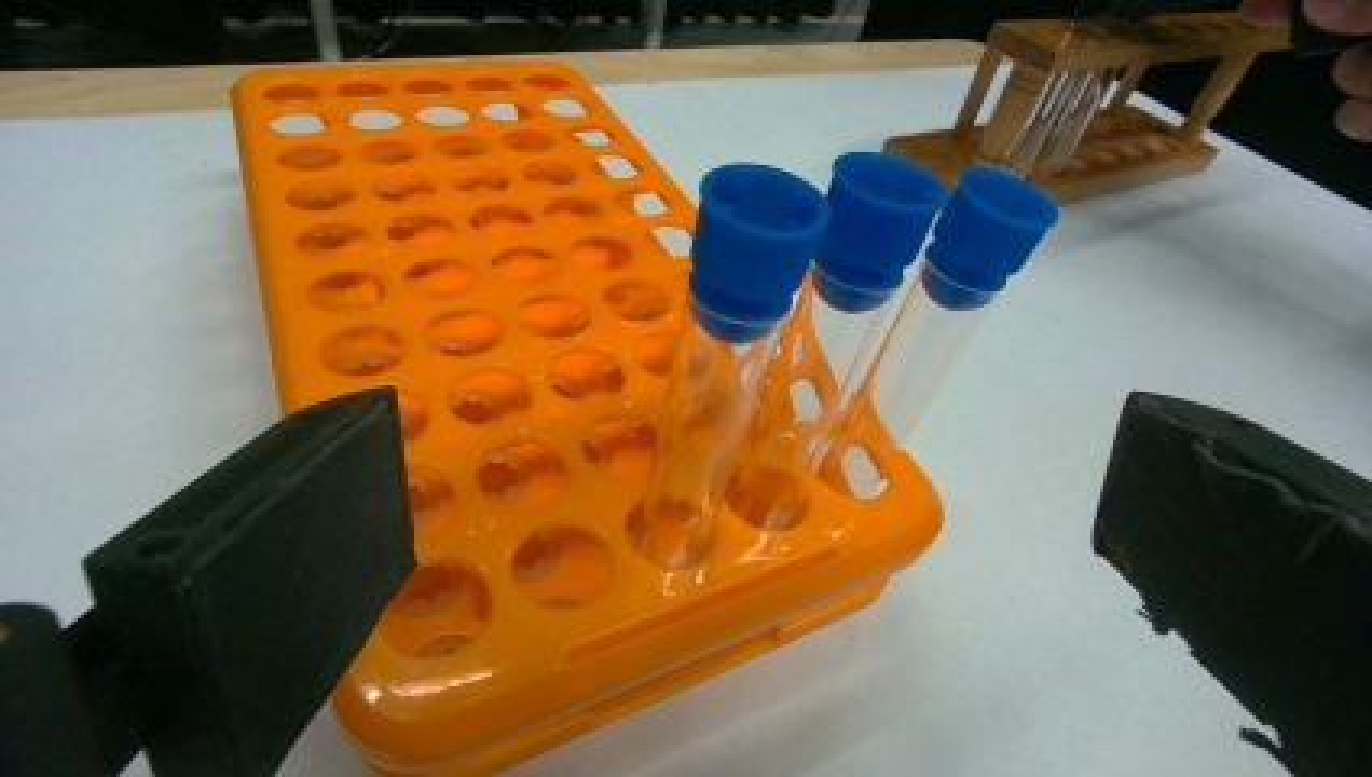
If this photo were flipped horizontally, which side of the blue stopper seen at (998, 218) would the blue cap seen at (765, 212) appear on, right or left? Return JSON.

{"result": "right"}

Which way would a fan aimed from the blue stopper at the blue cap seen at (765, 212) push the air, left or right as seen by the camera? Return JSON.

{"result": "left"}

